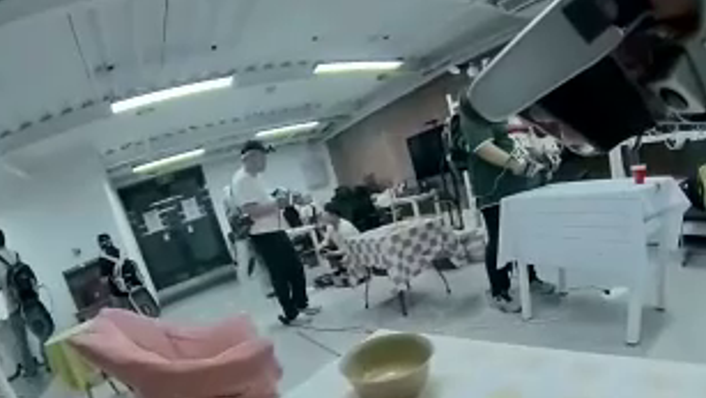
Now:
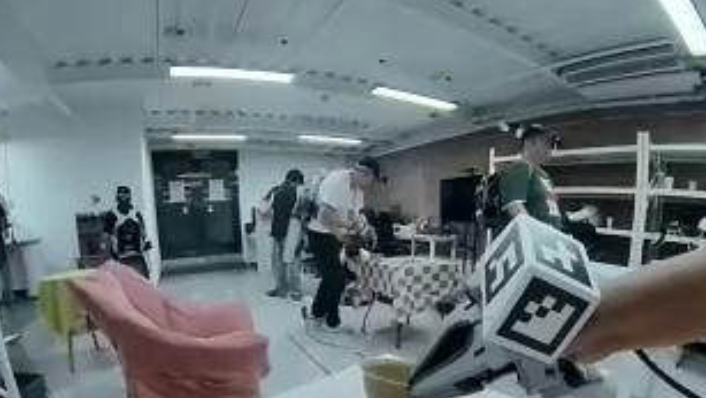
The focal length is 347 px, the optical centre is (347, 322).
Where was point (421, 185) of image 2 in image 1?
[389, 149]
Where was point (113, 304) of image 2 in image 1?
[118, 350]
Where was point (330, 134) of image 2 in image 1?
[285, 124]
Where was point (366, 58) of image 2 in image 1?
[299, 40]
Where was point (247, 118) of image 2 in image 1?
[200, 131]
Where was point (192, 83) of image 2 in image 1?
[136, 114]
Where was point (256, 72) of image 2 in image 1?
[195, 84]
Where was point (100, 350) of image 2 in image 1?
[120, 395]
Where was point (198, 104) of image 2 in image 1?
[149, 132]
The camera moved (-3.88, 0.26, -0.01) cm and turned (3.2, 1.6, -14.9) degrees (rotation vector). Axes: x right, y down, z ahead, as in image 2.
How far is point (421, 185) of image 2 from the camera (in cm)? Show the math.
Same point in image 1: (389, 149)
Lens distortion: too large to triangulate
Depth ≈ 553.3 cm
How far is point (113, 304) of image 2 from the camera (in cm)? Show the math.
Same point in image 1: (118, 350)
Lens distortion: too large to triangulate
Depth ≈ 102.0 cm
